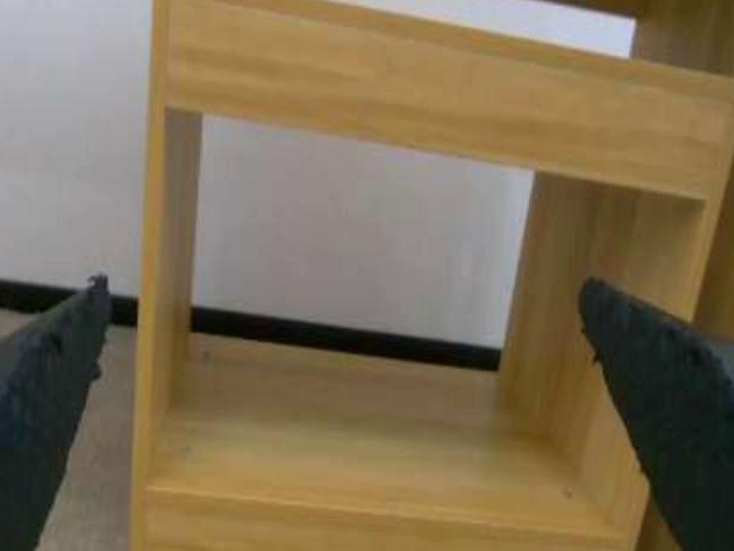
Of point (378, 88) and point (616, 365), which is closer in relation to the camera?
point (616, 365)

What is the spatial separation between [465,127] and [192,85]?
9.00 inches

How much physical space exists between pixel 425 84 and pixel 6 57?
33.39 inches

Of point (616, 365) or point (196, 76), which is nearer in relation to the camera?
point (616, 365)

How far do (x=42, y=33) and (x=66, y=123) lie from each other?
0.391 ft

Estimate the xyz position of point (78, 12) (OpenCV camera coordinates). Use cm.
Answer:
(-50.4, -34.5, 97.0)

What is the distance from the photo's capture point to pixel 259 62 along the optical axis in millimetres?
468

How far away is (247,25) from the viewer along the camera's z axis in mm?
461

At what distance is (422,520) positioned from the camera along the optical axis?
58.0 centimetres

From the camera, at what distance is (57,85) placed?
0.99m

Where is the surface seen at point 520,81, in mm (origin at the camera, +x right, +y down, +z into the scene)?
(125, -120, 501)

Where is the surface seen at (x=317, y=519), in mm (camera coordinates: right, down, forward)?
(-49, 180, 562)

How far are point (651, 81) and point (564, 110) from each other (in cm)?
7.4

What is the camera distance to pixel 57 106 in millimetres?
991

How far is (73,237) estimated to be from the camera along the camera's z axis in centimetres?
103.5

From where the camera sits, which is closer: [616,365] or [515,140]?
[616,365]

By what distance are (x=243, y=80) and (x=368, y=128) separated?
108mm

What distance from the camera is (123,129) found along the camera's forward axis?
101.5 cm

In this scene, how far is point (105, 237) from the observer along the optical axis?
3.422ft

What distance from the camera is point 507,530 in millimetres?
599

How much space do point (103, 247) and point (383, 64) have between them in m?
0.77
